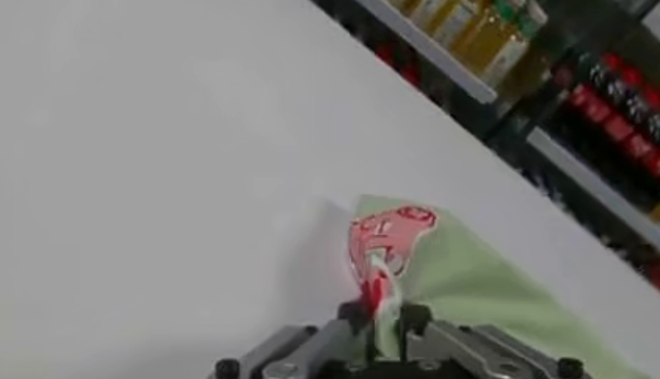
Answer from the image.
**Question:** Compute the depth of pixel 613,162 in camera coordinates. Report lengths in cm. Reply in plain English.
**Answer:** 126 cm or so.

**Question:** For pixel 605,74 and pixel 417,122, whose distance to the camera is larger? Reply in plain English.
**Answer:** That's pixel 605,74.

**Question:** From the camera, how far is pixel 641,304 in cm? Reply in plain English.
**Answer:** Around 50 cm.

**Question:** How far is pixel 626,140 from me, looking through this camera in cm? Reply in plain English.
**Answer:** It's about 122 cm away.

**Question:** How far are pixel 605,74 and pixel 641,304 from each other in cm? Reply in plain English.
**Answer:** Looks like 85 cm.

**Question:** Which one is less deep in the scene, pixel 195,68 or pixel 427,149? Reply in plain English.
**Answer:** Pretty sure it's pixel 195,68.

